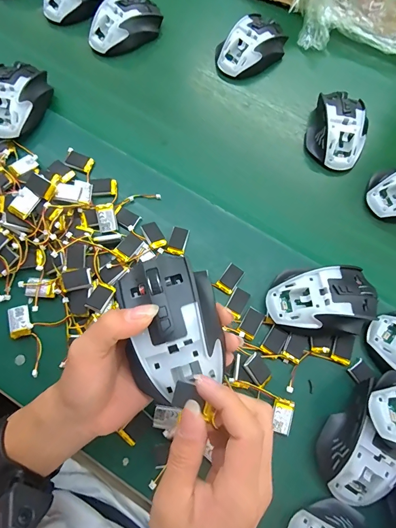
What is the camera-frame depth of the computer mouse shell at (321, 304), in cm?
34.0
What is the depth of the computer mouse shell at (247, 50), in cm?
46.5
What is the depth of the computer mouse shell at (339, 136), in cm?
42.4
